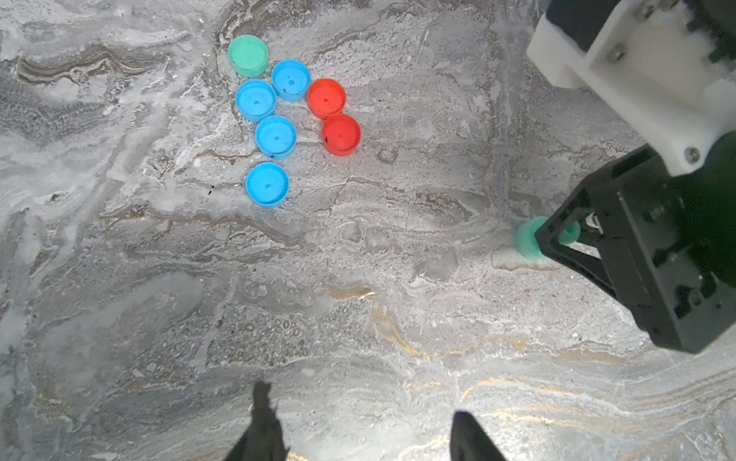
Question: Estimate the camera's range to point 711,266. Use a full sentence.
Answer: Point 711,266 has a depth from the camera of 139 millimeters.

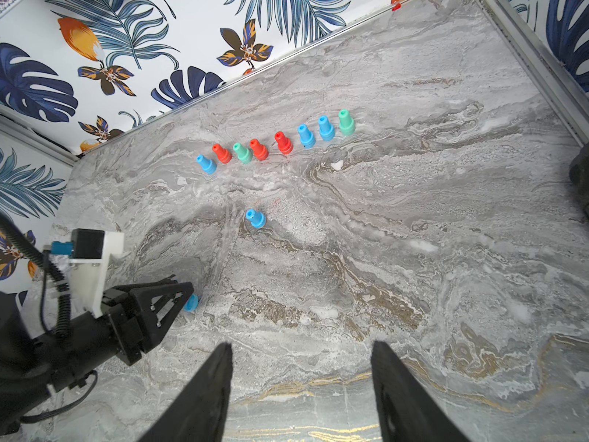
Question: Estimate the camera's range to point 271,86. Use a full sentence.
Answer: Point 271,86 has a depth from the camera of 562 millimeters.

